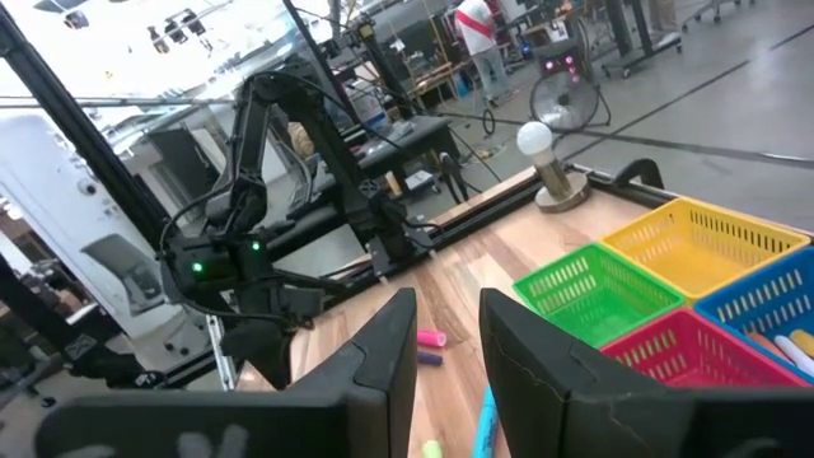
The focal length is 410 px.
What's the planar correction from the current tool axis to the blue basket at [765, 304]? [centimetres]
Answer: Right: 29.2 cm / down: 12.4 cm
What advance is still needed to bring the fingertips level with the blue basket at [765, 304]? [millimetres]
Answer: 208 mm
